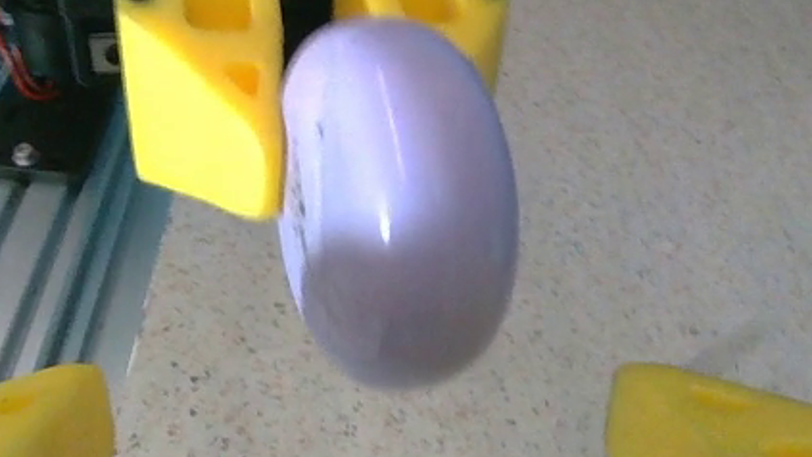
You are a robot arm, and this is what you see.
distance, fingertips to the case @ (398, 202) (centimeters):
3
